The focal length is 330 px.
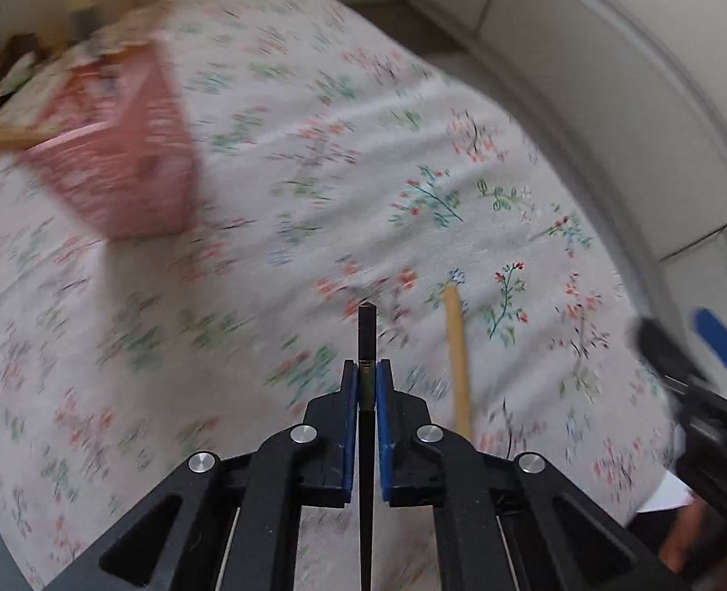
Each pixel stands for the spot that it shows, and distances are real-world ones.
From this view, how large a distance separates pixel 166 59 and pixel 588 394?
18.73 inches

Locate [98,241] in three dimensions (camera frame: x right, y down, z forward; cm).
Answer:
(-18.6, -3.7, 17.2)

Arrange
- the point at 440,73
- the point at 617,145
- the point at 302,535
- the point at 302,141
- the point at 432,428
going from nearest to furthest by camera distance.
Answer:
the point at 432,428
the point at 302,535
the point at 302,141
the point at 440,73
the point at 617,145

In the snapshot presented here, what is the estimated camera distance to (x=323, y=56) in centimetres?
24.2

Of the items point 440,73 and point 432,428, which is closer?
point 432,428

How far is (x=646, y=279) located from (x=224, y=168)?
0.850 m

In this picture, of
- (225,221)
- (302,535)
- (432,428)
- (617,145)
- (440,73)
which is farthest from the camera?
(617,145)

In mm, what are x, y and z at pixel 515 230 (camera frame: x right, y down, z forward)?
(104, -44, 205)

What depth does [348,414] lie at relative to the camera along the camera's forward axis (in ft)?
0.296

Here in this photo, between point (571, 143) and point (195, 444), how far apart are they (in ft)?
2.854

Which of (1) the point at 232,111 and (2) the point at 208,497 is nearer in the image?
(2) the point at 208,497

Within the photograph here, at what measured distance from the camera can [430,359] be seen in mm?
175

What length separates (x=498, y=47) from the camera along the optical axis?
62.1 centimetres

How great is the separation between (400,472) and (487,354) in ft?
0.414

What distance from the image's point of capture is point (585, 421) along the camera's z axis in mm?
172

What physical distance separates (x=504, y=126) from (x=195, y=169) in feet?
0.814

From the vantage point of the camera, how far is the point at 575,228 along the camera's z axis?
213 mm

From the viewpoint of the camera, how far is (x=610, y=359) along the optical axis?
18.6 cm

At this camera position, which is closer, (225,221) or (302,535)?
(302,535)

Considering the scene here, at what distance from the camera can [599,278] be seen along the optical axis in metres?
0.203

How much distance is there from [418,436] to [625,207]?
77.8 cm

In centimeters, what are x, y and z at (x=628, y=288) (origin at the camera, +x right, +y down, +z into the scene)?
(62.2, -1.4, 58.8)

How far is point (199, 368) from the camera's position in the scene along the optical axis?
16.1 centimetres
